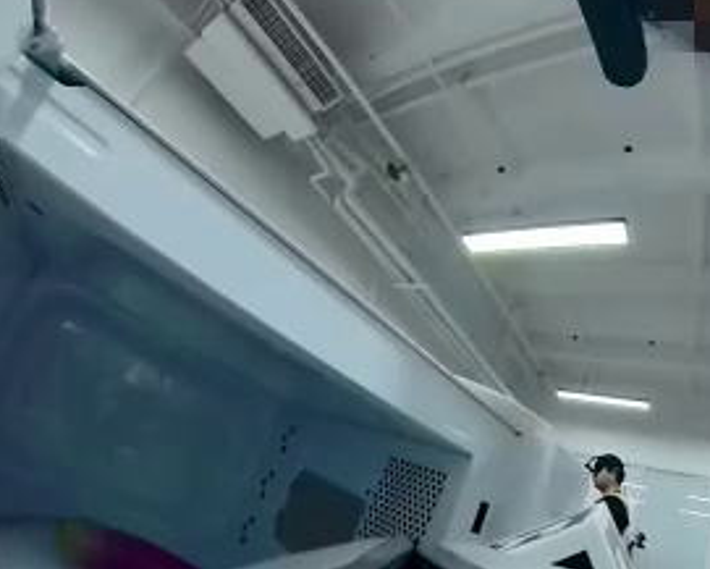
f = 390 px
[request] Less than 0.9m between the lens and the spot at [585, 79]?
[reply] nope
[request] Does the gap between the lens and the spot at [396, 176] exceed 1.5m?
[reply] yep
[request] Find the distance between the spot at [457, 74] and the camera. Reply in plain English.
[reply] The spot at [457, 74] sits 2.6m from the camera.
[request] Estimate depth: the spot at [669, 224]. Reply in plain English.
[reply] From the lens, the spot at [669, 224] is about 2.7m away.
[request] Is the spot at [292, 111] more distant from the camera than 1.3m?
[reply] yep
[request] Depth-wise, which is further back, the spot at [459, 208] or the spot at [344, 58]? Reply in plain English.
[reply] Measured from the camera, the farther of the spot at [459, 208] and the spot at [344, 58] is the spot at [459, 208].
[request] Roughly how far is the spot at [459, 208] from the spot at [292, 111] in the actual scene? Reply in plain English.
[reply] The distance of the spot at [459, 208] from the spot at [292, 111] is about 1.9m.
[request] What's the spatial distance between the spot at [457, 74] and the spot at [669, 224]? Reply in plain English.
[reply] The spot at [669, 224] lies at a distance from the spot at [457, 74] of about 2.1m.
